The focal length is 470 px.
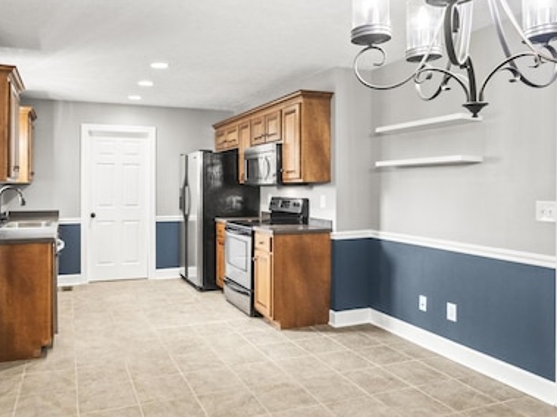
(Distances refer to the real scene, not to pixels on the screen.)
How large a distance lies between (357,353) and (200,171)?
9.80 ft

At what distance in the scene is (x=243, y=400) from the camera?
9.64 feet

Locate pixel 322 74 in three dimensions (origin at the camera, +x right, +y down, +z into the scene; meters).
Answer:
(0.42, -1.33, 4.67)

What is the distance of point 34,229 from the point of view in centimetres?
388

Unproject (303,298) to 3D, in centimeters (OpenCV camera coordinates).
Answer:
(21, 82, 443)

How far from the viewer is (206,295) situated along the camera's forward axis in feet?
18.4

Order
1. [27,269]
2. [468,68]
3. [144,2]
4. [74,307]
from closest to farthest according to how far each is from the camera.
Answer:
[468,68], [144,2], [27,269], [74,307]

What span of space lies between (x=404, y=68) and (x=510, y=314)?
2.16m

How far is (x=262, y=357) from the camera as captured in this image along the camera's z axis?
366cm

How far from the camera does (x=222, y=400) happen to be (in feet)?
9.60

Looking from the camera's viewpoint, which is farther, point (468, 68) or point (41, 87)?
point (41, 87)

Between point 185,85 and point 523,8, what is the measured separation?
4.05m

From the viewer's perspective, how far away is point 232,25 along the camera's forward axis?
3.27 metres

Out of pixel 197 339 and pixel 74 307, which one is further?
pixel 74 307

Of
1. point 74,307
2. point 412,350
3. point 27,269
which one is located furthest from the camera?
point 74,307

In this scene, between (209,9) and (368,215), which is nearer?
(209,9)

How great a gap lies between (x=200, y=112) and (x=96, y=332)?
370 centimetres

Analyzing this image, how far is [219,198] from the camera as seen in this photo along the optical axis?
595 centimetres

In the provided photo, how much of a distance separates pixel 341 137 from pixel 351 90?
1.52 ft

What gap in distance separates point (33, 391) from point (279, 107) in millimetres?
3293

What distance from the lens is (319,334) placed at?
426 centimetres

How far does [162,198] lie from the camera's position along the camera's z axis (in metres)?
6.54

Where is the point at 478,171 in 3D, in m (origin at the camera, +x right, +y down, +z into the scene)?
(1.41, -0.28, 3.55)
